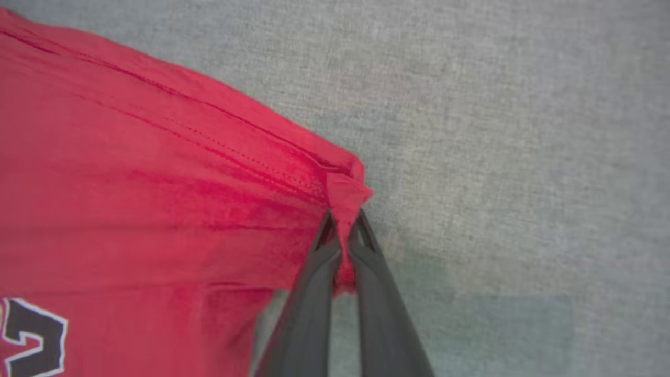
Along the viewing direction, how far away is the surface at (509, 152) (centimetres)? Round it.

11 cm

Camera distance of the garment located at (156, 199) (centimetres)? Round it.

12 cm

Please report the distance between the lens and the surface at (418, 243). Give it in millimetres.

108 mm

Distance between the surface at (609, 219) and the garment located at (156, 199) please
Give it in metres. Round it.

0.20 m

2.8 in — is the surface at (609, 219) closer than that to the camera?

No

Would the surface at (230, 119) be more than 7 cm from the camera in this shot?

Yes

